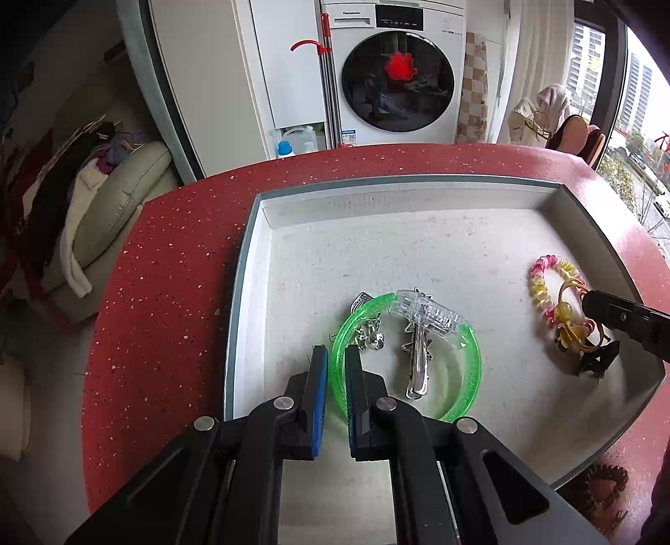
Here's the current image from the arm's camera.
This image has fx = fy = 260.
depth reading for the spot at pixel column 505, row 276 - 156 millimeters
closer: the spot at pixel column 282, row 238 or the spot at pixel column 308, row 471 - the spot at pixel column 308, row 471
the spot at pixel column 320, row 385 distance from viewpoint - 92 millimeters
